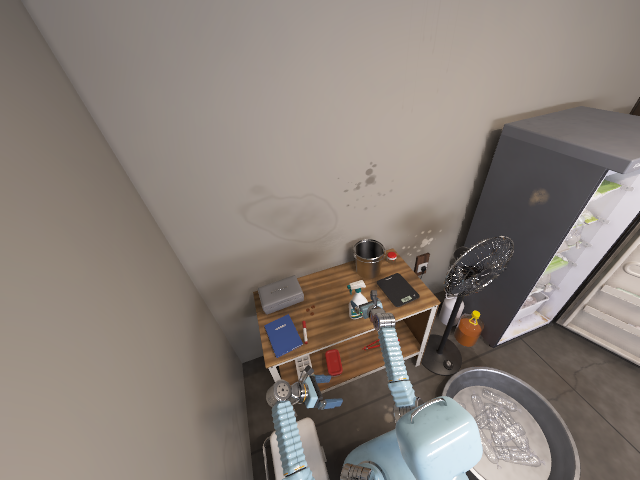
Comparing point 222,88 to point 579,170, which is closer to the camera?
point 222,88

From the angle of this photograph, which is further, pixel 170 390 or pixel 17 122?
pixel 170 390

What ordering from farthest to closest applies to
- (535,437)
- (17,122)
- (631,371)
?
(631,371) > (535,437) > (17,122)

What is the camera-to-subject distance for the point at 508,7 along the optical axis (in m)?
1.175

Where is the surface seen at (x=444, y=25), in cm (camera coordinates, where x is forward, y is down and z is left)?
(113.4, -93.4, -54.2)

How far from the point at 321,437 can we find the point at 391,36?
223.9 cm

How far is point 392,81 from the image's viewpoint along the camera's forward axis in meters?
1.202

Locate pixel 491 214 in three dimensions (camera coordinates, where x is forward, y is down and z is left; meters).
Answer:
(1.666, -0.163, -1.097)

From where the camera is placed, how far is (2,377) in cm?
43.2

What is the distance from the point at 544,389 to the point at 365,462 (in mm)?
1475

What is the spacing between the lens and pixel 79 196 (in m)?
0.749

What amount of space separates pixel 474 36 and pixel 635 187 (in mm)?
1177

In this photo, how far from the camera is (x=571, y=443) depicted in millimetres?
1441

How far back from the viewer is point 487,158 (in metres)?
1.673

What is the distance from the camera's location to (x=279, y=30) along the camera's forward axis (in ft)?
3.165

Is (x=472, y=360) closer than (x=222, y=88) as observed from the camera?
No

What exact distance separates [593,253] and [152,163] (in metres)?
2.524

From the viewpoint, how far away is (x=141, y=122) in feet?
3.260

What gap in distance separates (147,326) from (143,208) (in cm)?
52.7

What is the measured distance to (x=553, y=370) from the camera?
1862 mm

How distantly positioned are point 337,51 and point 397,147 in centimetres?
56.3

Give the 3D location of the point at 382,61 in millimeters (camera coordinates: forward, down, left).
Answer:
(1139, -780, -273)

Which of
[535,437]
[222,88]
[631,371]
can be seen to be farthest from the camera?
[631,371]
